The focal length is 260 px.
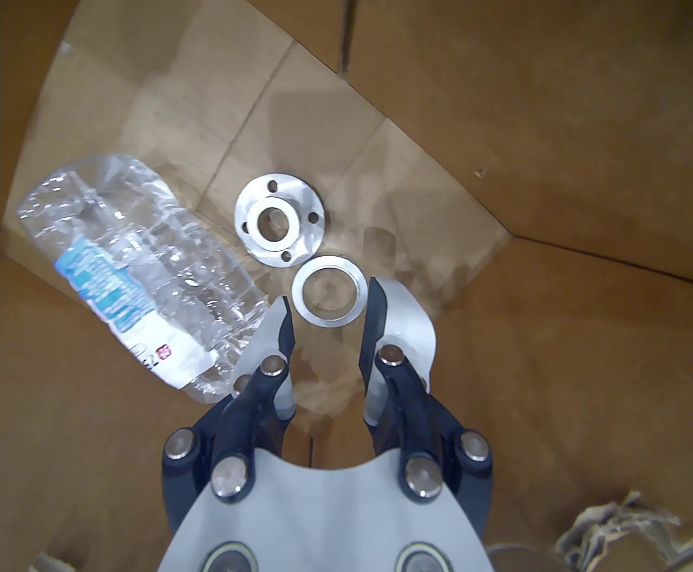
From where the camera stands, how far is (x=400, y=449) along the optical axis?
0.208ft

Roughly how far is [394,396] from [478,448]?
0.024 metres

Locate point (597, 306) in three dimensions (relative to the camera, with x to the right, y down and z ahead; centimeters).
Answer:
(10.5, 0.8, 10.1)

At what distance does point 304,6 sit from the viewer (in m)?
0.101

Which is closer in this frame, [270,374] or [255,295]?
[270,374]

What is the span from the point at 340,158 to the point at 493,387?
0.146 m

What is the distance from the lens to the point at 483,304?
0.157 metres

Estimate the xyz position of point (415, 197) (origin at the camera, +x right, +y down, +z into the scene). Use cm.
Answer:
(4.7, -5.5, 16.4)

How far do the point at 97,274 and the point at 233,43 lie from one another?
141 millimetres

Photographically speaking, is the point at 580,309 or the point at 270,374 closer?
the point at 270,374

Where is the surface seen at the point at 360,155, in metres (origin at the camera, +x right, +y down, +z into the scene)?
(0.012, -0.078, 0.155)

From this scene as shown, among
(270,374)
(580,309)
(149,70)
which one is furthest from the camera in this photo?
(149,70)

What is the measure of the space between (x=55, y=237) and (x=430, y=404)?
0.549ft

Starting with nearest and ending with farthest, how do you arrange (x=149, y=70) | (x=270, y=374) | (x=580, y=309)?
(x=270, y=374) → (x=580, y=309) → (x=149, y=70)

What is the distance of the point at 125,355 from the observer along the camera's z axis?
0.587 feet

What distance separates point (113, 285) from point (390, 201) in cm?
15.6

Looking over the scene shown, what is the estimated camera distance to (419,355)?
9.1 centimetres

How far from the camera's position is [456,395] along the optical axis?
135 mm

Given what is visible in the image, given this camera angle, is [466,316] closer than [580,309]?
No

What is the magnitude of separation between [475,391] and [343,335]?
0.096 metres

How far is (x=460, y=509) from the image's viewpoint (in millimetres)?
53

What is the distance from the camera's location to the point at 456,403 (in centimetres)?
13.2

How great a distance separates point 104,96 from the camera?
14.2 centimetres
